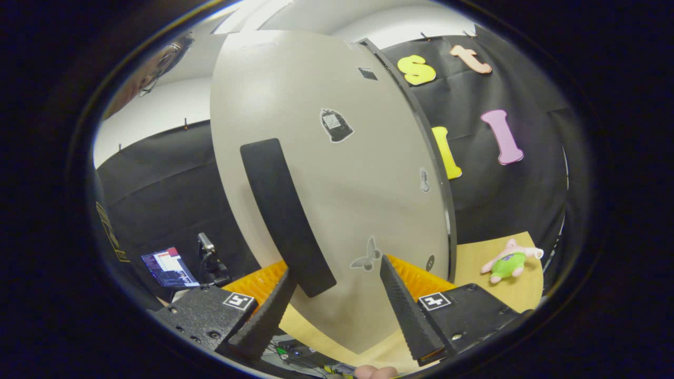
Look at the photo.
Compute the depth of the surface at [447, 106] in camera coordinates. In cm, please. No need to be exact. 59 centimetres
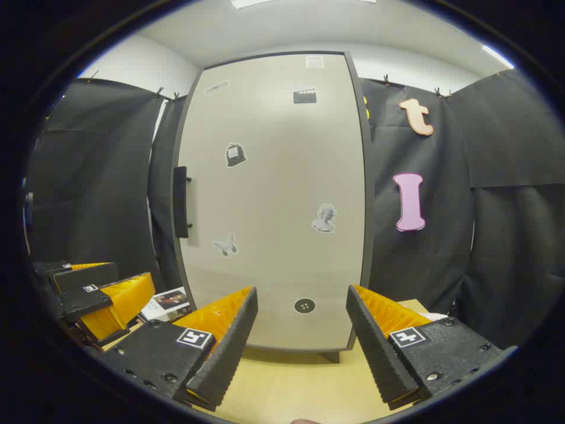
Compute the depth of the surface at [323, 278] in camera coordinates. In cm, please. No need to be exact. 30 centimetres
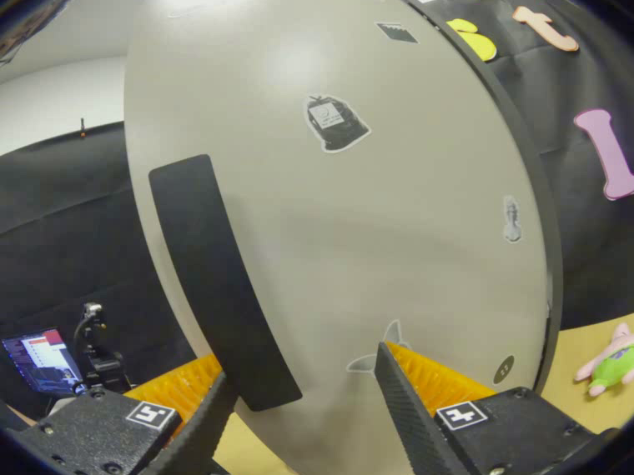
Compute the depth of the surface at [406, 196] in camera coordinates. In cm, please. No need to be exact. 17 centimetres
